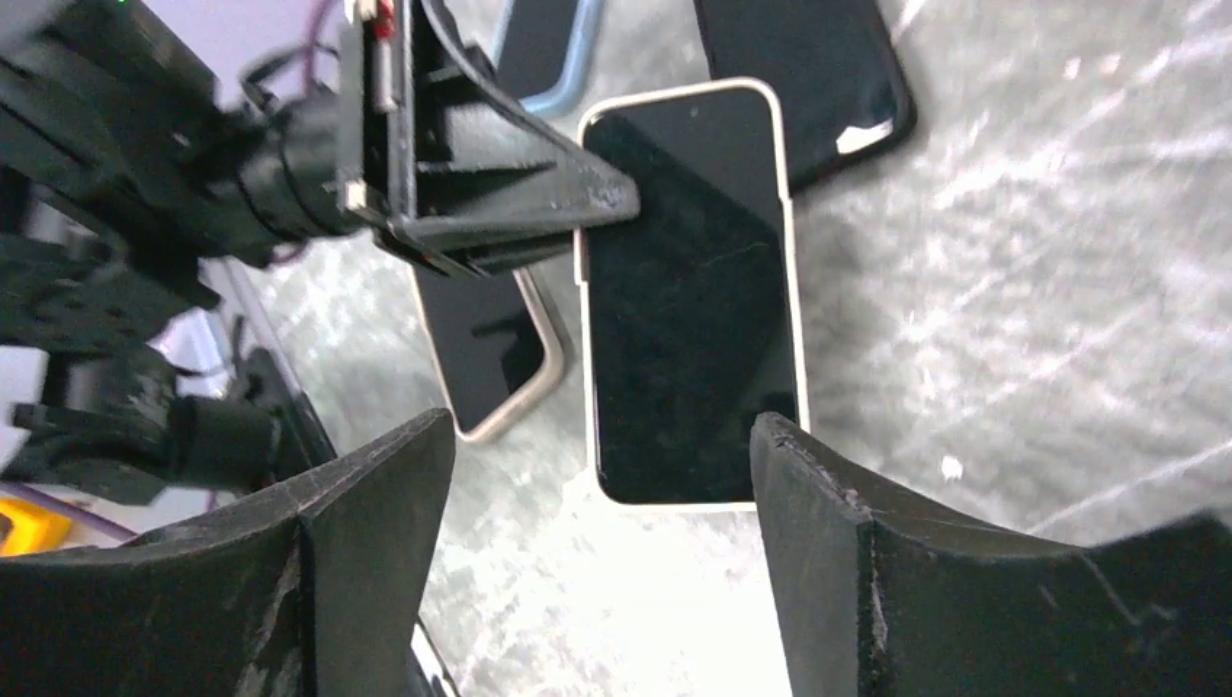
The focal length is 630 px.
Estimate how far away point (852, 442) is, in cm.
22.8
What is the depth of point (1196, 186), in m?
0.189
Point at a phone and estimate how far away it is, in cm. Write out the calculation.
Pixel: (686, 272)
Endpoints: (671, 91), (704, 506)
Size in the image = √((704 − 671)² + (506 − 91)²) = 416 px
True size ≈ 14.9 cm
Depth = focal length × true size / size in the image = 630 × 14.9 / 416 = 22.6 cm
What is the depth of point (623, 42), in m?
0.358
